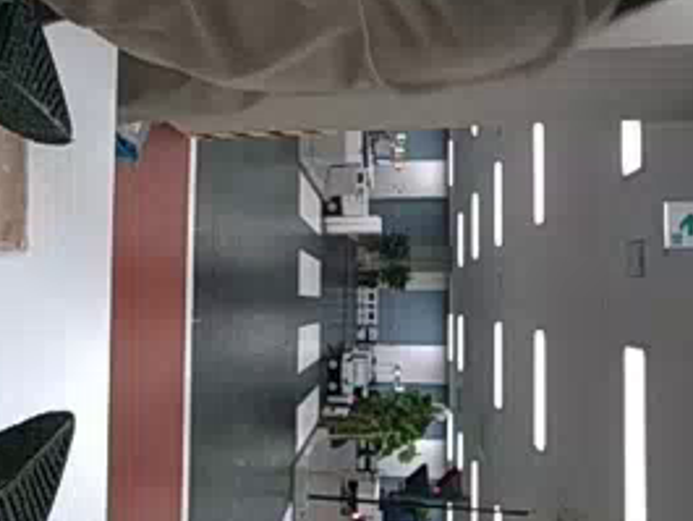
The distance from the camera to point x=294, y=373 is 6.53 metres.
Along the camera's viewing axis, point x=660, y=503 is 3.50 metres out.
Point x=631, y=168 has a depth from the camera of 3.98 metres.
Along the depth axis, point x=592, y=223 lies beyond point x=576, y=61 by 2.66 metres.
